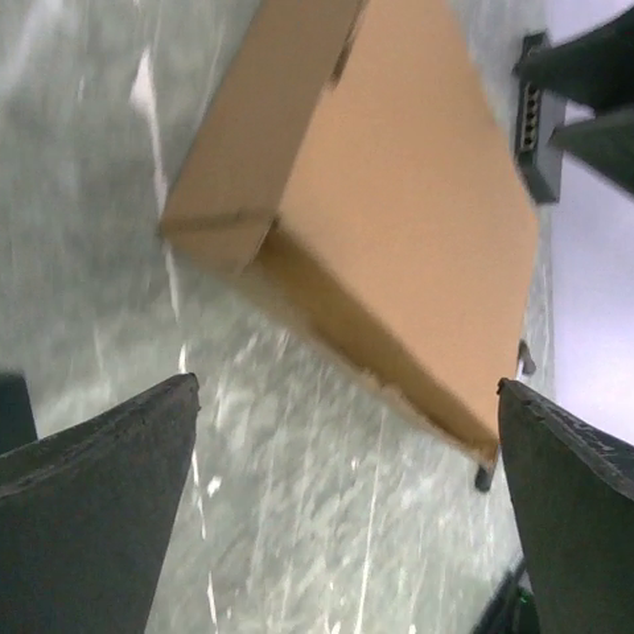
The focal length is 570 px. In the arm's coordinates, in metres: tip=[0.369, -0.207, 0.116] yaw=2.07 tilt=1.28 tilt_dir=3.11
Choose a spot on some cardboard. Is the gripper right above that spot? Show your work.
Cardboard: pixel (349, 201)
Where the gripper would land: (103, 379)
Error right in the picture: about 0.057 m
Error up in the picture: about 0.069 m
Picture right, in the arm's axes = (cos(yaw), sin(yaw)) = (cos(2.07), sin(2.07)) = (-0.479, 0.878)
Picture up, in the arm's axes = (-sin(yaw), cos(yaw)) = (-0.878, -0.479)
Move = error right * picture right + error up * picture up = 0.057 * (-0.479, 0.878) + 0.069 * (-0.878, -0.479) = (-0.088, 0.017) m
Target = tip + move = (0.369, -0.207) + (-0.088, 0.017) = (0.281, -0.190) m
Distance to move = sqrt((-0.088)^2 + 0.017^2) = 0.090 m
Lined up (within 0.02 m)? 0.090 >= 0.02, so no
